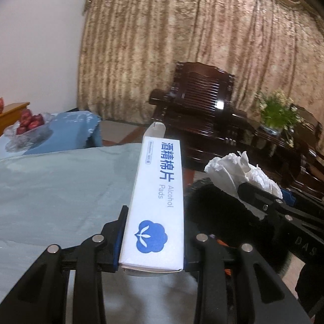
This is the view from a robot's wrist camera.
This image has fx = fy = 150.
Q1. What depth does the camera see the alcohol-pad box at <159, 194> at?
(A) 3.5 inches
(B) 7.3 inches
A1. (A)

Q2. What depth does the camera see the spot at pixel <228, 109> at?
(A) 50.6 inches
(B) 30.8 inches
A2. (A)

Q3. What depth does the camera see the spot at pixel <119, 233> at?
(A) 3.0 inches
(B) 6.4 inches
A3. (A)

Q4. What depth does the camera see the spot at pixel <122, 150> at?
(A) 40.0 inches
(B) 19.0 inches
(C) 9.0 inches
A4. (B)

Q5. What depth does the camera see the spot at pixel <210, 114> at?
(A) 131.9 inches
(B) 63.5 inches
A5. (B)

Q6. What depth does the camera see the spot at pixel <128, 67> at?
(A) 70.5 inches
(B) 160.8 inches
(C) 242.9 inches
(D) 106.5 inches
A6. (A)

